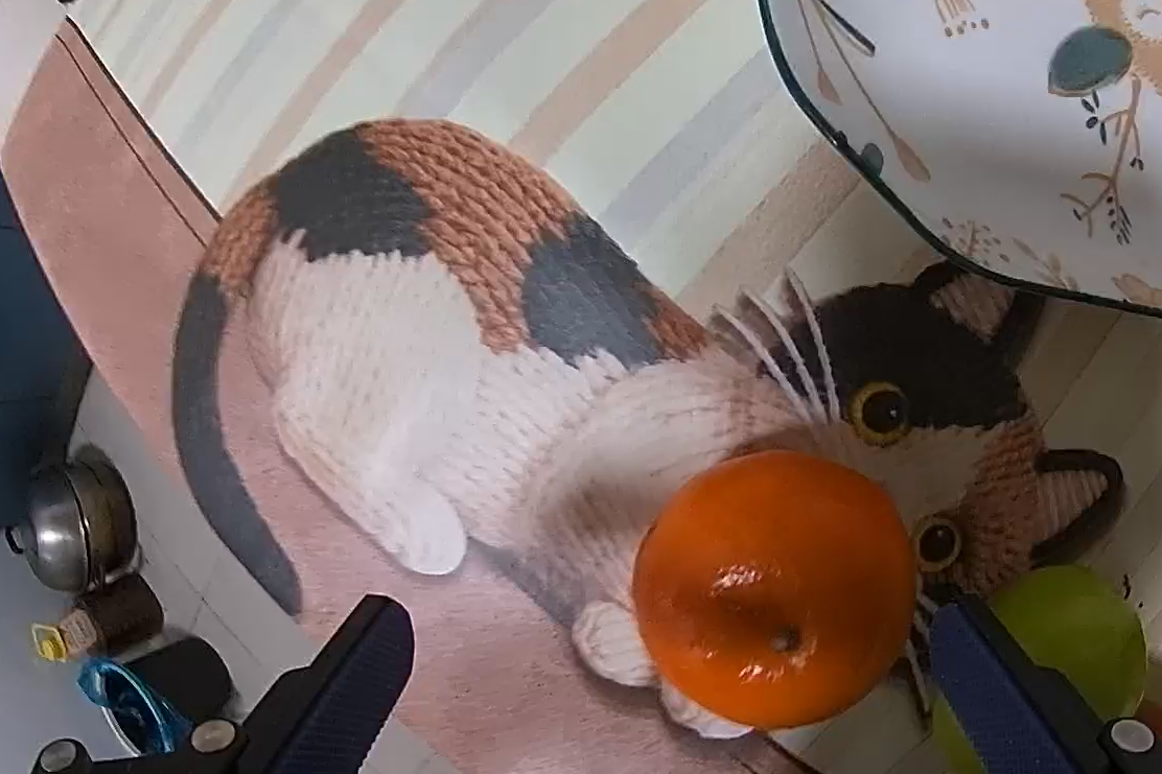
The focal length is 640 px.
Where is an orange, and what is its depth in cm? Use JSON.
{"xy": [773, 588], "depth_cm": 11.8}
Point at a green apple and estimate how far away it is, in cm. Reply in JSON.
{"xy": [1076, 625], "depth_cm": 11.9}
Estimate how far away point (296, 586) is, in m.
0.176
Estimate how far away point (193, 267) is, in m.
0.172
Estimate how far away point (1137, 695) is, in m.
0.113
